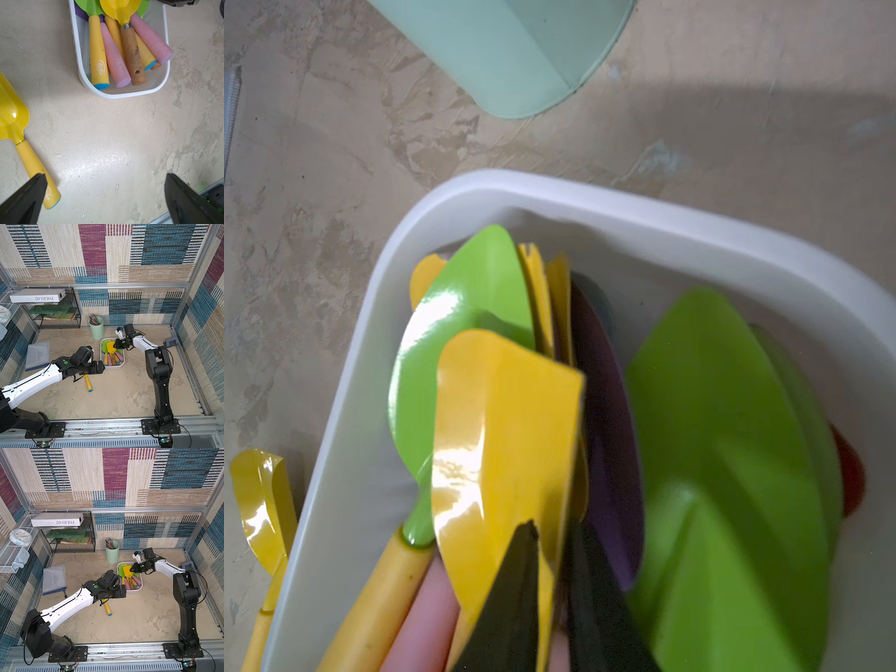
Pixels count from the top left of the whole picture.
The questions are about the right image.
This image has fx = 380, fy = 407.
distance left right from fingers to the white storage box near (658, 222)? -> Right 2.4 centimetres.
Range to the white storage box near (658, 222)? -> About 8.5 centimetres.
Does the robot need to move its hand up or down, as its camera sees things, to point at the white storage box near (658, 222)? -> Up.
